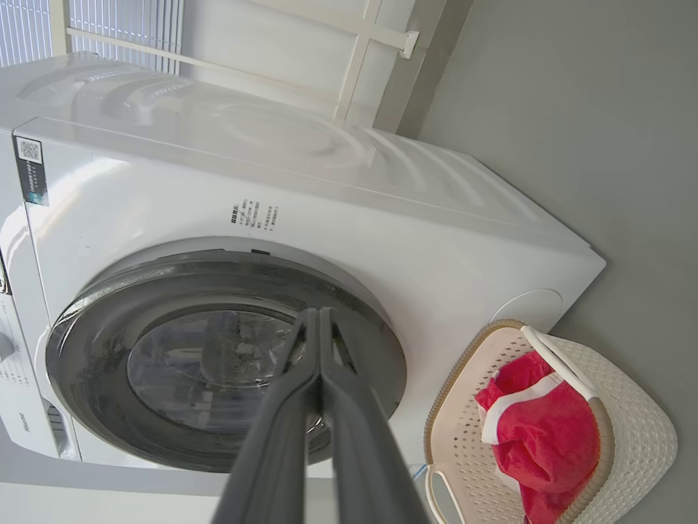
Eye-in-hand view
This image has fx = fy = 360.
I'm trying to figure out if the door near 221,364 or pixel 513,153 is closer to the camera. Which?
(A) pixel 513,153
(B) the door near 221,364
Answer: (B)
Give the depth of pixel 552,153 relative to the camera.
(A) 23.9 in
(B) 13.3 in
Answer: (A)
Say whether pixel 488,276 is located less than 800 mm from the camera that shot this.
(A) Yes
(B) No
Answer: (A)
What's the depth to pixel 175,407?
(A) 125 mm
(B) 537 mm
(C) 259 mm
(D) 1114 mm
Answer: (B)
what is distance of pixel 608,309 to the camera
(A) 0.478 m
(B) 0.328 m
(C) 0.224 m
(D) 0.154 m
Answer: (A)
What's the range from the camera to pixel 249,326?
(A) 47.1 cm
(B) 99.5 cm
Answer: (A)
